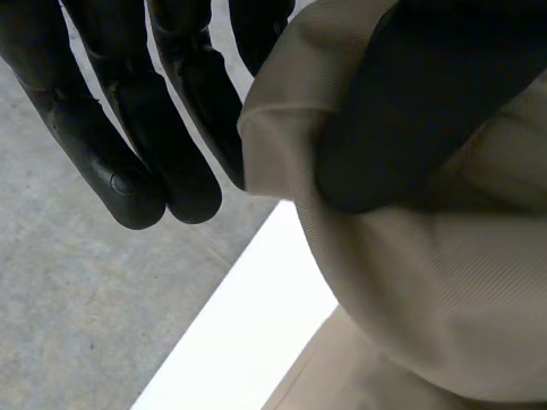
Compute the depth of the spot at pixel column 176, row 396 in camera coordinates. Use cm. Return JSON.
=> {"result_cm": 55.0}
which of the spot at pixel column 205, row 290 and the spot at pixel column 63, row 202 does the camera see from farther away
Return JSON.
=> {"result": "spot at pixel column 205, row 290"}
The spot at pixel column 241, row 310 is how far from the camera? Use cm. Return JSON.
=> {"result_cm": 58.7}
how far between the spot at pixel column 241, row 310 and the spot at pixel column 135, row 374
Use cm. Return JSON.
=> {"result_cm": 19.5}
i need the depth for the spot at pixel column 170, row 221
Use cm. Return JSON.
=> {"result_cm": 64.8}
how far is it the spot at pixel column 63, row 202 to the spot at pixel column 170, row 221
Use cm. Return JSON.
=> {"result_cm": 14.9}
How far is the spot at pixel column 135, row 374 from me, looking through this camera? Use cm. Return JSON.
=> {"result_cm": 62.4}
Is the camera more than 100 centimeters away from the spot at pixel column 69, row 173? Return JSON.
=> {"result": false}
